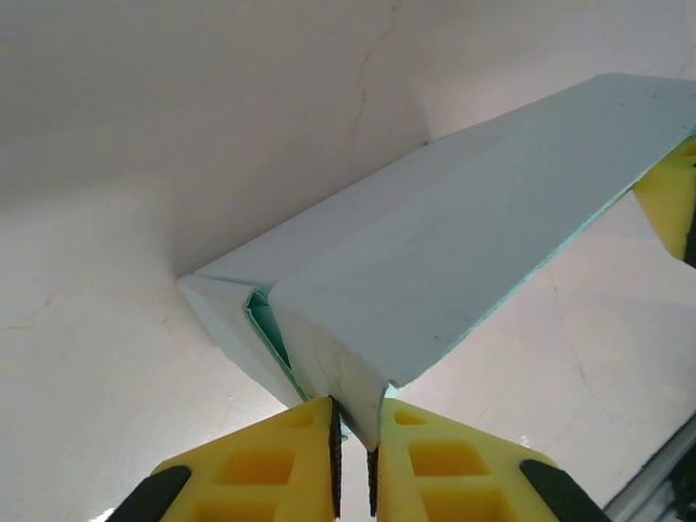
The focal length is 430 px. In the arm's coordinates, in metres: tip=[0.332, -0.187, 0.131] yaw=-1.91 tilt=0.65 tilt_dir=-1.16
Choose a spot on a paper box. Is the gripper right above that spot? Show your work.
Paper box: pixel (468, 250)
Where the gripper would land: (355, 419)
Gap right in the picture ≈ 0.015 m
Gap up in the picture ≈ 0.037 m
Picture right, in the arm's axes = (cos(yaw), sin(yaw)) = (cos(-1.91), sin(-1.91)) = (-0.333, -0.943)
Picture up, in the arm's axes = (-sin(yaw), cos(yaw)) = (0.943, -0.333)
Move = gap right × picture right + gap up × picture up = 0.015 × (-0.333, -0.943) + 0.037 × (0.943, -0.333) = (0.030, -0.026) m
Target = tip + move = (0.332, -0.187) + (0.030, -0.026) = (0.362, -0.213) m
Distance to move = √(0.030² + (-0.026)²) = 0.040 m
Lined up (within 0.02 m)? 0.040 ≥ 0.02, so no
